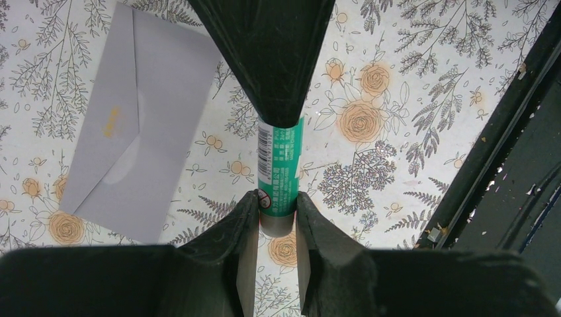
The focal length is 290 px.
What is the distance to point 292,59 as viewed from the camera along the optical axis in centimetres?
9.1

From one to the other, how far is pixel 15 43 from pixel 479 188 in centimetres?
48.0

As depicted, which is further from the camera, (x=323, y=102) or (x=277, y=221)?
(x=323, y=102)

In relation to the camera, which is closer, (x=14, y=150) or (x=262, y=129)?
(x=262, y=129)

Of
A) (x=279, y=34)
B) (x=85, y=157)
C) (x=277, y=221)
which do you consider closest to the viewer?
(x=279, y=34)

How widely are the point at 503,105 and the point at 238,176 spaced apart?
263 mm

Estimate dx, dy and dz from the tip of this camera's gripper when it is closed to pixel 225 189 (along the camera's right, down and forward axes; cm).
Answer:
(-5.4, 0.9, 13.9)

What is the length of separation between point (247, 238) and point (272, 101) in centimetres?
4.7

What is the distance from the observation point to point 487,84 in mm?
263

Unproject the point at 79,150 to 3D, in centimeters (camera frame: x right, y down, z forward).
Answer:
(-20.9, -1.1, 29.0)

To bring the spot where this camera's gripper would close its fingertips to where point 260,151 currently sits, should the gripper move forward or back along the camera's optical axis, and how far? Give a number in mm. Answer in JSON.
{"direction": "back", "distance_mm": 30}

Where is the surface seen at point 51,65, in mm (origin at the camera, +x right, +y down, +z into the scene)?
(-229, -96, 280)

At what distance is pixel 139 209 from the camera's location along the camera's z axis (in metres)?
0.295

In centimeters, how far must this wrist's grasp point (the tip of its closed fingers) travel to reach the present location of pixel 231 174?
14.5

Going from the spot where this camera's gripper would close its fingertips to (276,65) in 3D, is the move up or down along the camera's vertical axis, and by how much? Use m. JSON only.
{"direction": "up", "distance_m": 0.050}

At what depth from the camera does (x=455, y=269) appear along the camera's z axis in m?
0.032

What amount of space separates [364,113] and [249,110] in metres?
0.112

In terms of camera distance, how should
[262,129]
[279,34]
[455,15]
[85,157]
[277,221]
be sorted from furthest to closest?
1. [85,157]
2. [455,15]
3. [277,221]
4. [262,129]
5. [279,34]

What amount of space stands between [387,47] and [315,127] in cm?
9.9

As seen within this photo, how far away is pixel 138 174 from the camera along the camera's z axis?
0.952 ft

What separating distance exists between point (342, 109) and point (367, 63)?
4.8 centimetres

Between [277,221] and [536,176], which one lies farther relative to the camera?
[536,176]

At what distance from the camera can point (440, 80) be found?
265 millimetres

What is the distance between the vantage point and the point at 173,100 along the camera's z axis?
0.279 m

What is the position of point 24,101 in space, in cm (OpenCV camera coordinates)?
(-26.1, -6.1, 28.6)

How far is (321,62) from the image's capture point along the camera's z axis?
26.8cm

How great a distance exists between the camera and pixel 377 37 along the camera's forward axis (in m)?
0.263
